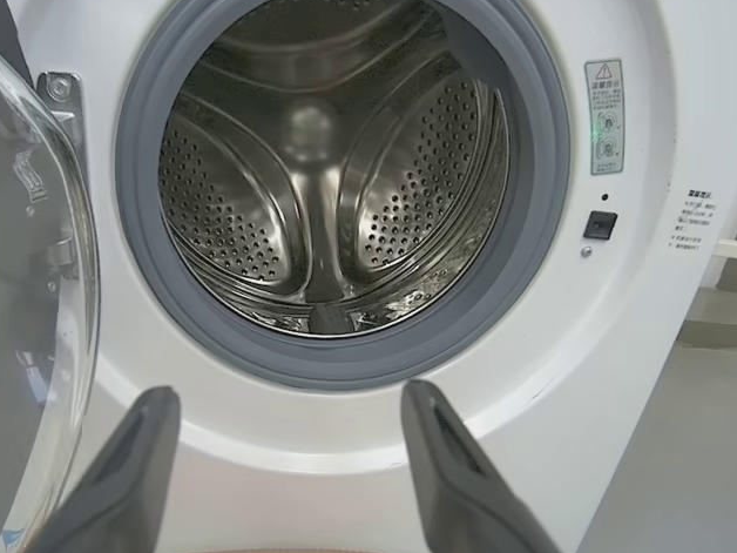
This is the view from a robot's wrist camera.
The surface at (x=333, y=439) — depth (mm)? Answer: roughly 514 mm
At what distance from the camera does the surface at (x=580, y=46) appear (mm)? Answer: roughly 407 mm
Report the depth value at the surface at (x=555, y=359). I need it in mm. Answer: roughly 501 mm
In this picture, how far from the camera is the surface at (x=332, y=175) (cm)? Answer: roughly 70.5 cm
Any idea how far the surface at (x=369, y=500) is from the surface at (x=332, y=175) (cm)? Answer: roughly 37.3 cm
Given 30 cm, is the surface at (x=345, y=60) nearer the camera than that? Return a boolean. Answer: false
